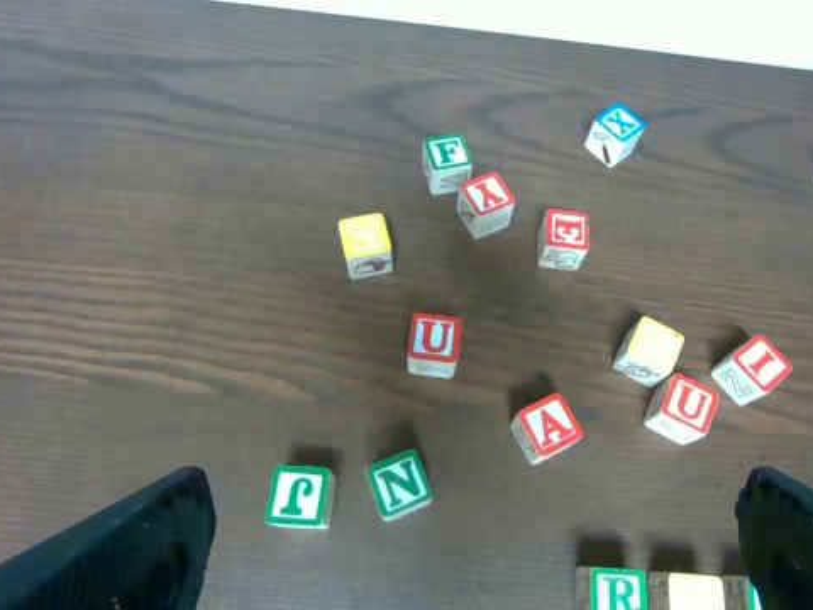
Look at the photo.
A grasp on the baseball-face cube seen at 485,204 requires a jaw opening of about 4.1 cm.
The physical width of the plain cube seen at 646,358 comes out to 3.4 cm.
The width of the block seen at 547,432 is 3.7 cm.
